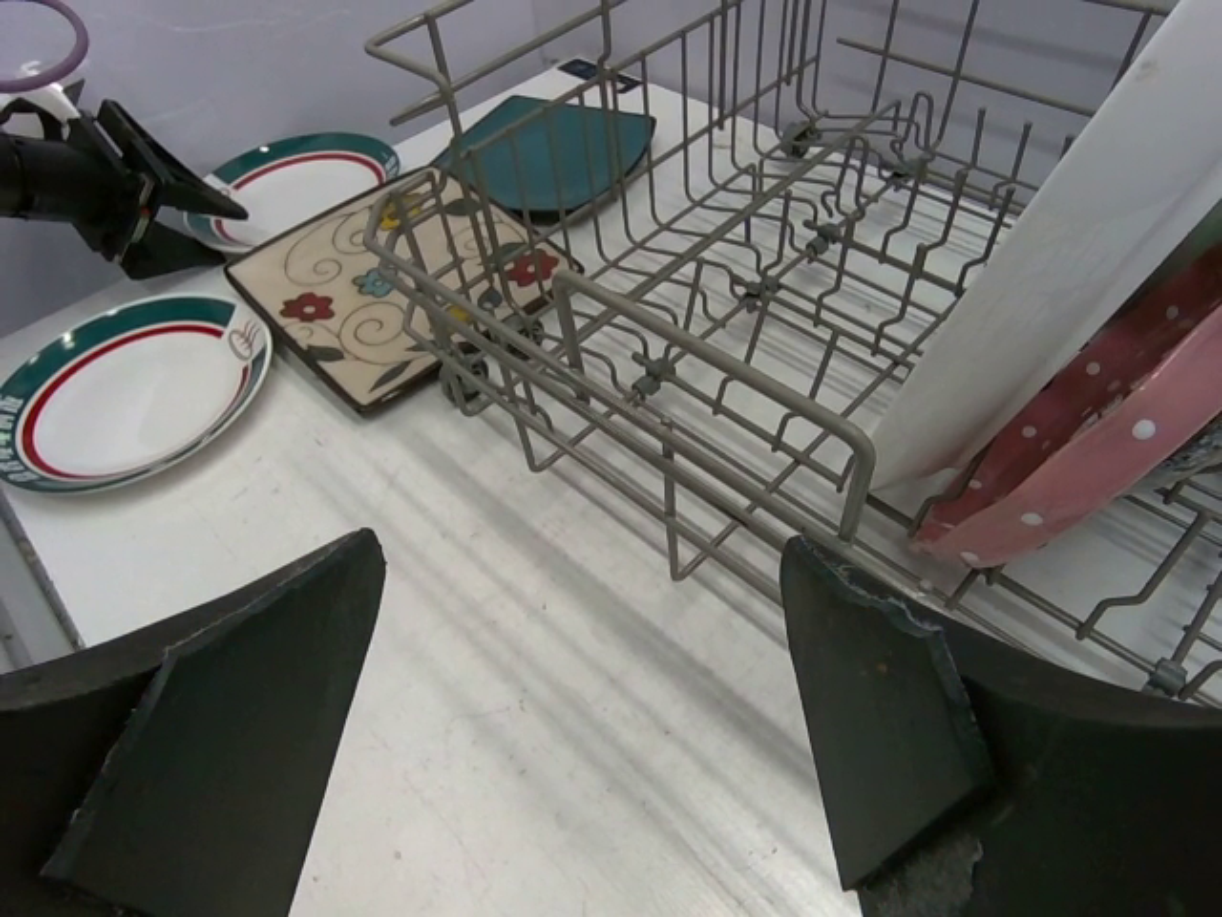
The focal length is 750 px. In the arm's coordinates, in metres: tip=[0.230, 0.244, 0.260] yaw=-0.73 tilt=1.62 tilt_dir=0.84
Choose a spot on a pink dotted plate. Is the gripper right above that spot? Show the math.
Pink dotted plate: at (1135, 396)
Where the gripper would land: (643, 873)
Error right in the image ≈ 0.172 m
Error up in the image ≈ 0.092 m
Image right, in the arm's axes = (cos(yaw), sin(yaw)) = (cos(-0.73), sin(-0.73)) = (0.745, -0.667)
Image up, in the arm's axes = (-sin(yaw), cos(yaw)) = (0.667, 0.745)
Move = error right × image right + error up × image up = 0.172 × (0.745, -0.667) + 0.092 × (0.667, 0.745) = (0.190, -0.046) m
Target = tip + move = (0.230, 0.244) + (0.190, -0.046) = (0.420, 0.198) m
Distance to move = √(0.190² + (-0.046)²) = 0.195 m
Lined up (within 0.02 m)? 0.195 ≥ 0.02, so no
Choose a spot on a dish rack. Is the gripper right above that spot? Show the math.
Dish rack: at (718, 396)
Where the gripper would land: (643, 873)
Error right in the image ≈ 0.056 m
Error up in the image ≈ 0.262 m
Image right, in the arm's axes = (cos(yaw), sin(yaw)) = (cos(-0.73), sin(-0.73)) = (0.745, -0.667)
Image up, in the arm's axes = (-sin(yaw), cos(yaw)) = (0.667, 0.745)
Move = error right × image right + error up × image up = 0.056 × (0.745, -0.667) + 0.262 × (0.667, 0.745) = (0.216, 0.158) m
Target = tip + move = (0.230, 0.244) + (0.216, 0.158) = (0.446, 0.402) m
Distance to move = √(0.216² + 0.158²) = 0.268 m
Lined up (within 0.02 m)? 0.268 ≥ 0.02, so no
